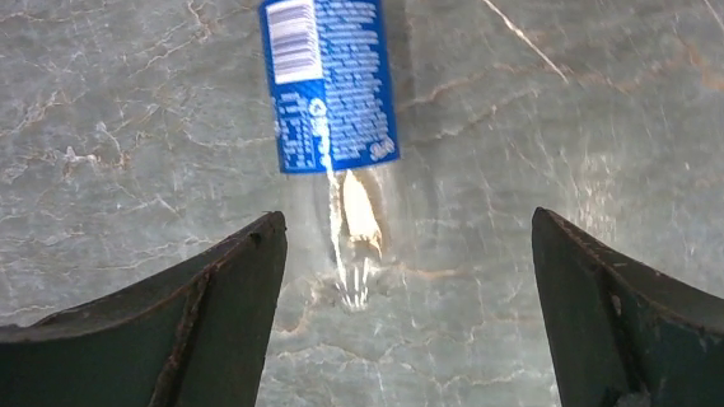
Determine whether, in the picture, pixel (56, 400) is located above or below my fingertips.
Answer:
Below.
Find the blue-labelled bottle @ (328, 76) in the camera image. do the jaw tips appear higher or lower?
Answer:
Lower.
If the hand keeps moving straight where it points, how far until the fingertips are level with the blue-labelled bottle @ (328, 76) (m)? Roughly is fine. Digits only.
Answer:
0.08
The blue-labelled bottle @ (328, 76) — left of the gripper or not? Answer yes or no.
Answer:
Yes.
